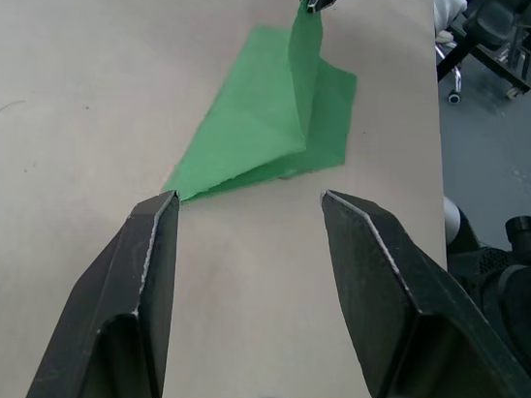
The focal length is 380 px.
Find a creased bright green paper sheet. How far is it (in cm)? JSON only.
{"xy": [275, 122], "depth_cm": 18.8}
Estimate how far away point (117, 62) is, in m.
0.186
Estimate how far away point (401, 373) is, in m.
0.063
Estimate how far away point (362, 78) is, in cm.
24.1
